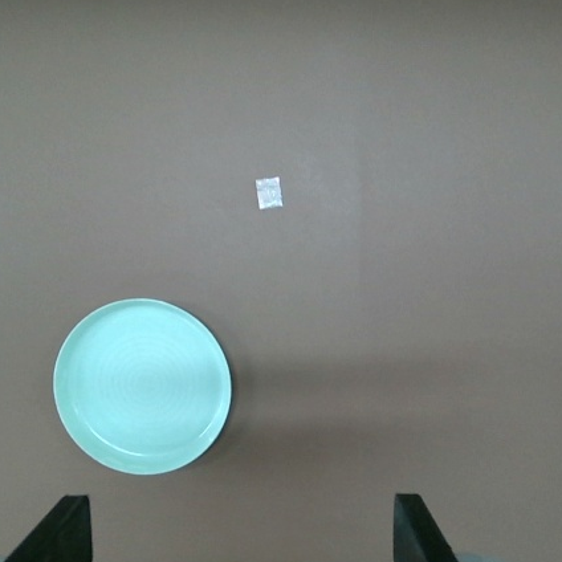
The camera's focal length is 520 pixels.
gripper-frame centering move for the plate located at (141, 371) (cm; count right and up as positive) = [-13.1, -3.3]
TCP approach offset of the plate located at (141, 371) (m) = 0.372
